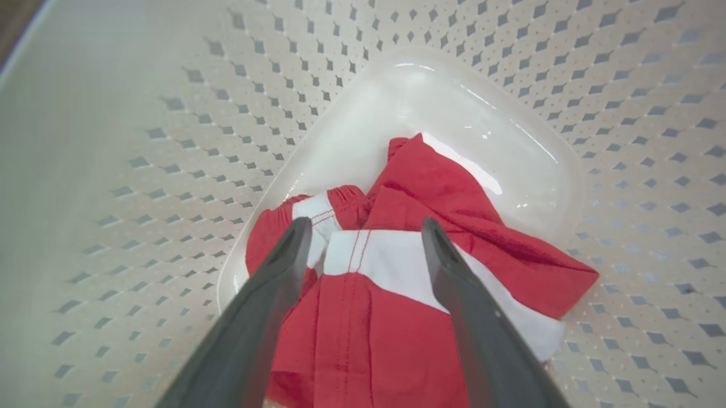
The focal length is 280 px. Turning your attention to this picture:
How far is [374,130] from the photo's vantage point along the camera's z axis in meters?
0.223

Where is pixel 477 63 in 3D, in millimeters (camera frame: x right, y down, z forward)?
(71, -95, 168)

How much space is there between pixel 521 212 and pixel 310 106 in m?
0.171

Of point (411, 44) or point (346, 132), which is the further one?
point (346, 132)

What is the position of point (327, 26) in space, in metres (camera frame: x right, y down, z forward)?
(-0.019, -0.101, 0.144)

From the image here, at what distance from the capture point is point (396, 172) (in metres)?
0.194

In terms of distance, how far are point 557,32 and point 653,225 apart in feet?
0.358

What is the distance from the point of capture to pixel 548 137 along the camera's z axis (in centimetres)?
18.1

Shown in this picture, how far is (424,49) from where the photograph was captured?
176 millimetres

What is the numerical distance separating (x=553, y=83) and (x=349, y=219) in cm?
14.5

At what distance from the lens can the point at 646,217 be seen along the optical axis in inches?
5.47

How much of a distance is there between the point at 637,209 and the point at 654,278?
0.125 ft

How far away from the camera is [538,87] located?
158 millimetres

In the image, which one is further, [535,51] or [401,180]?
[401,180]

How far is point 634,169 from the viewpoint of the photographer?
143 mm

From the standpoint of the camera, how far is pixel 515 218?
0.205m

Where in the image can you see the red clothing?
(408, 317)

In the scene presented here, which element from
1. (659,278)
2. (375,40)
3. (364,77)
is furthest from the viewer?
(364,77)
